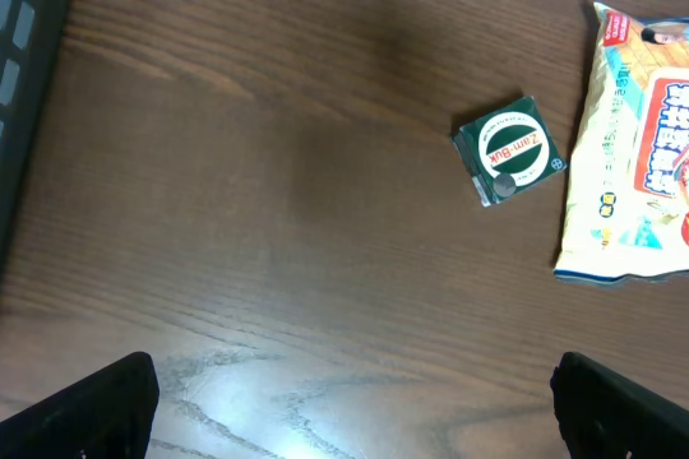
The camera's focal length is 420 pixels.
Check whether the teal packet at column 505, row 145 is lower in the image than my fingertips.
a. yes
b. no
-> b.
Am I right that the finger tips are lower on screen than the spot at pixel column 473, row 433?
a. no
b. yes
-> a.
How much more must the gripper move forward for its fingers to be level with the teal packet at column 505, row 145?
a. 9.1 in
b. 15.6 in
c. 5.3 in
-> a.
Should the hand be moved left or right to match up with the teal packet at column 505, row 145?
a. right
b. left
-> a.
